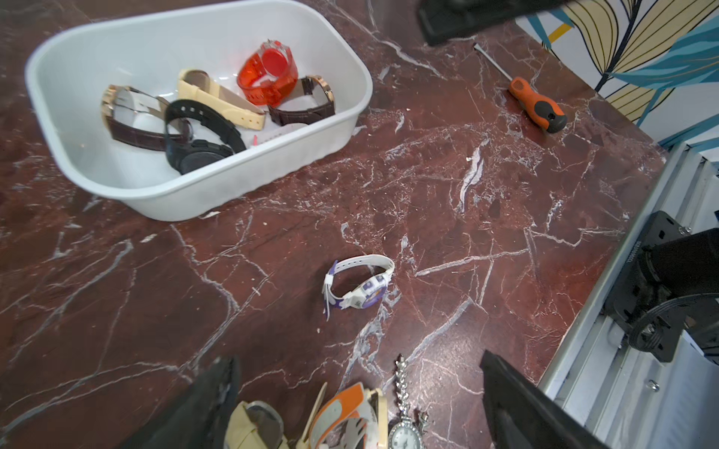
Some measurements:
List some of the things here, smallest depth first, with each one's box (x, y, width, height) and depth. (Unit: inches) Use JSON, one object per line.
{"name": "orange strap watch", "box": [296, 383, 92, 66], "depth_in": 5.8}
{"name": "white plastic bin", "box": [25, 0, 347, 221], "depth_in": 7.7}
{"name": "black wristwatch", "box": [164, 100, 82, 74], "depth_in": 7.9}
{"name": "white purple wristwatch", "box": [323, 254, 72, 67], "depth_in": 7.9}
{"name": "brown leather watch", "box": [101, 85, 91, 67], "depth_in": 8.6}
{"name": "beige watch", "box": [178, 69, 87, 61], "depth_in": 9.8}
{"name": "brown leather watch", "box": [268, 76, 67, 50], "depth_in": 10.9}
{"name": "red wristwatch", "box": [237, 40, 61, 67], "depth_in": 11.1}
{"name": "orange screwdriver", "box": [474, 43, 93, 90], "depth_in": 14.3}

